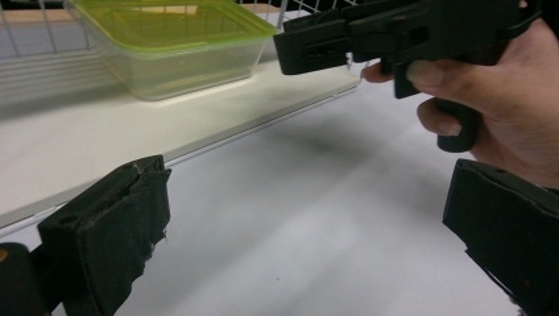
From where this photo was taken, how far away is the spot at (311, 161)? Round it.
0.25m

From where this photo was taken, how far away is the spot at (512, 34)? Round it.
0.14m

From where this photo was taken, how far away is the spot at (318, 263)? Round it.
0.18m

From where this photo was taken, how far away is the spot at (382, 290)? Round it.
0.17m

